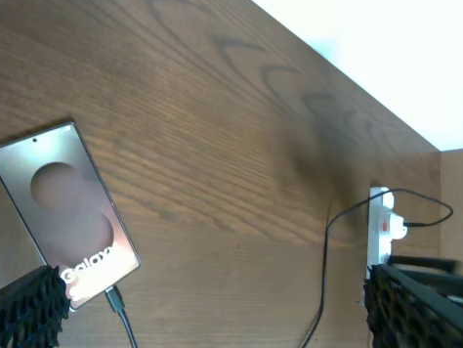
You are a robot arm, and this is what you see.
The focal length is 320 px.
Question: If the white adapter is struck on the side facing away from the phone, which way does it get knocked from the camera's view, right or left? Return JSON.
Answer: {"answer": "left"}

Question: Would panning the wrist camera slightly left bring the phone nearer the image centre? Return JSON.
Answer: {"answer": "yes"}

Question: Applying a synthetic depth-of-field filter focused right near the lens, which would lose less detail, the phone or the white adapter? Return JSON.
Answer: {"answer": "the phone"}

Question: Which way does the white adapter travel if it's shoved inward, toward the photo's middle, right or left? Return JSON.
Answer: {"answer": "left"}

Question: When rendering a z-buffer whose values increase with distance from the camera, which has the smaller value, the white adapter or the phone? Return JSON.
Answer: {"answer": "the phone"}

